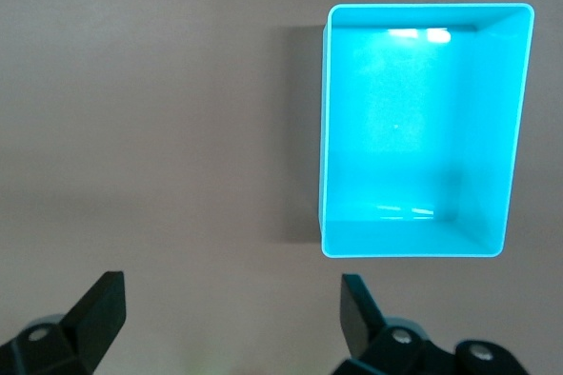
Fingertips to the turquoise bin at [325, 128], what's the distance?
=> 33.2 cm
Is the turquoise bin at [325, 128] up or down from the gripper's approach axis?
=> up
